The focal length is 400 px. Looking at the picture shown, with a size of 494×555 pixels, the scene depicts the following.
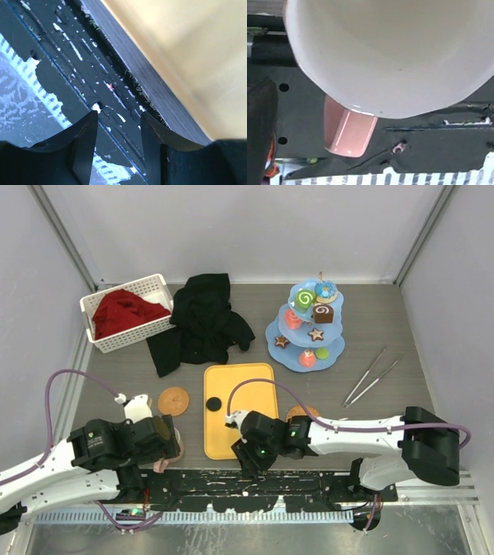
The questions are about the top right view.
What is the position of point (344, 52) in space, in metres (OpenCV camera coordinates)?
(-0.011, -0.016, 0.164)

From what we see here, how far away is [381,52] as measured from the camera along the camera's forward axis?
0.592 ft

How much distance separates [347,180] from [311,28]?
18.2cm

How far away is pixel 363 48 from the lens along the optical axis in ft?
0.586

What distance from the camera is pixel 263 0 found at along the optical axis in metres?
0.233

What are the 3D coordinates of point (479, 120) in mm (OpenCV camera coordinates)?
(82, 20, 298)

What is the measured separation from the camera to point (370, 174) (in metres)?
0.306

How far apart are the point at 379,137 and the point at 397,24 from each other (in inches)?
4.17

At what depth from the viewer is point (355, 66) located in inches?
6.33

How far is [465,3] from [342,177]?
18.3 cm

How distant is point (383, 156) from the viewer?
0.298 meters

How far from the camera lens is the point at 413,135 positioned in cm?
29.2

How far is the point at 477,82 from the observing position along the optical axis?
0.146m

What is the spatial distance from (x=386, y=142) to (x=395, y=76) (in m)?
0.134

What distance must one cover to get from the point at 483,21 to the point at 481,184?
211 mm

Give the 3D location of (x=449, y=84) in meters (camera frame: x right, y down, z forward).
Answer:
(0.030, -0.003, 0.151)

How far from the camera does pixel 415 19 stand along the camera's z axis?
7.89 inches

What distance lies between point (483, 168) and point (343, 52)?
20.1 centimetres
